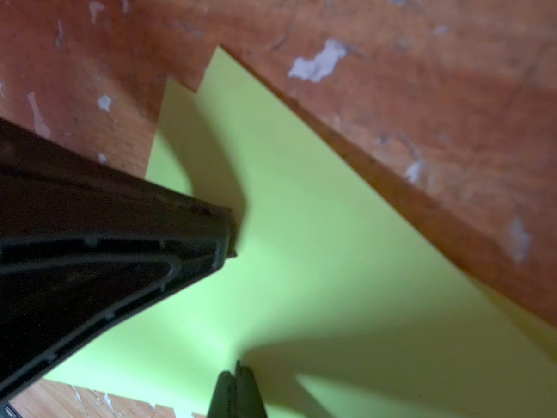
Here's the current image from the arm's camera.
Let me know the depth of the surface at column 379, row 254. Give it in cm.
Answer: 7.1
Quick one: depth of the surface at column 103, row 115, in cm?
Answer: 9.1
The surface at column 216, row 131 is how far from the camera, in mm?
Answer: 77
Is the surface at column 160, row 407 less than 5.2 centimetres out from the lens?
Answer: no
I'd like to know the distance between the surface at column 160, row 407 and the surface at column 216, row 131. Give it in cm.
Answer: 11.4
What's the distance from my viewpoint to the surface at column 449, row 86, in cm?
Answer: 5.9
